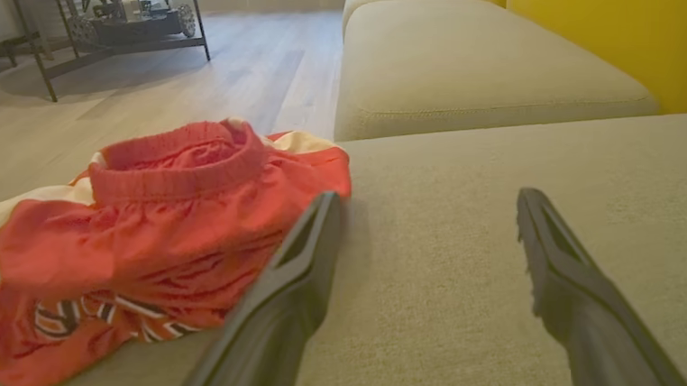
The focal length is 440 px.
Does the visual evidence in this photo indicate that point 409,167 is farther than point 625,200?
Yes

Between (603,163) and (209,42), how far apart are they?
275.3 centimetres

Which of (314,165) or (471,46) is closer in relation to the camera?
(314,165)

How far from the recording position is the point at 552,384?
0.731ft

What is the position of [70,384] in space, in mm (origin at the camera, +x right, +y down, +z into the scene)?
(-149, 106, 277)

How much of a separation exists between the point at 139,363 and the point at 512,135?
39.6 cm

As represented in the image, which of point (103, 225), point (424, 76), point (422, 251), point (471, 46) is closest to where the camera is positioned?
point (103, 225)

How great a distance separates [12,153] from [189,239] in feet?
5.345

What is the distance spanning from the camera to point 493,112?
68.0 cm

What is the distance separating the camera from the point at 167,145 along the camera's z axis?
1.049 feet

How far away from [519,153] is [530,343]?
0.778ft

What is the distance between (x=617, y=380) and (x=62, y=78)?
8.780 ft

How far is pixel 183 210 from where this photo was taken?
0.837 feet

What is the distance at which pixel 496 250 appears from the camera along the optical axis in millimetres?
307

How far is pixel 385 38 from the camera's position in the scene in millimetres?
1016

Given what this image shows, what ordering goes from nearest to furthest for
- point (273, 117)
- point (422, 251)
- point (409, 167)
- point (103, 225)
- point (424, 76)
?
point (103, 225) → point (422, 251) → point (409, 167) → point (424, 76) → point (273, 117)

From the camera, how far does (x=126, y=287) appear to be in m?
0.264

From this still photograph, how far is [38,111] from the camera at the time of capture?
189.9 centimetres

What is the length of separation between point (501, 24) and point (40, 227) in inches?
43.52

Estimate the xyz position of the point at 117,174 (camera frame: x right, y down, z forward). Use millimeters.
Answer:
(-120, -11, 263)

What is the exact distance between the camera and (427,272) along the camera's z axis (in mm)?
300

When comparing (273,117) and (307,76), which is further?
(307,76)

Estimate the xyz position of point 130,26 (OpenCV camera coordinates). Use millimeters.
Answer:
(-1199, -954, 2689)
